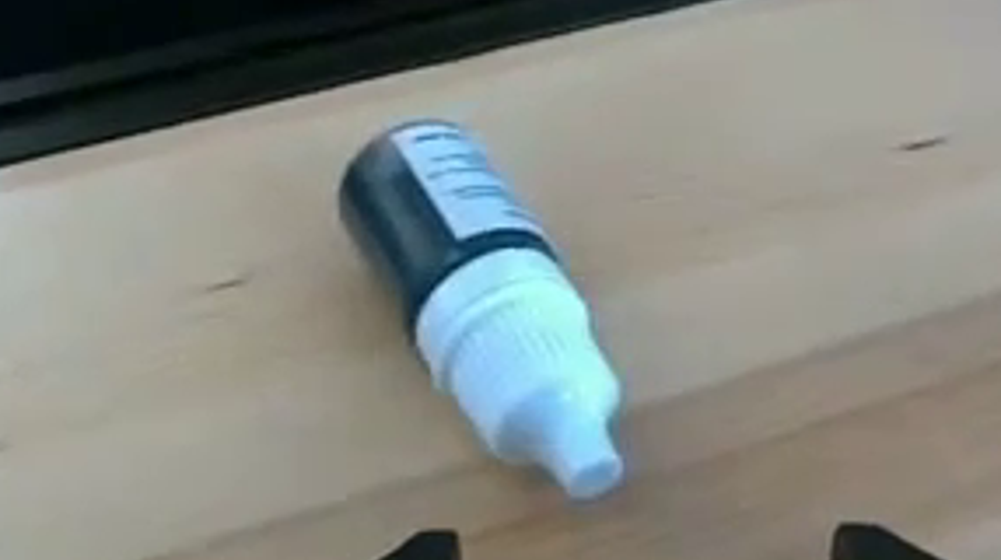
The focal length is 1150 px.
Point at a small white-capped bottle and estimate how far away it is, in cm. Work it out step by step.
Location: (449, 239)
Endpoints: (390, 131), (597, 496)
Apparent size = √((597 - 390)² + (496 - 131)²) = 420 px
Actual size ≈ 4.5 cm
Distance = focal length · actual size / apparent size = 1150 · 4.5 / 420 = 12.3 cm
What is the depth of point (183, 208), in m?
0.149
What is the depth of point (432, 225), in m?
0.114
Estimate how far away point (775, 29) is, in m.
0.172
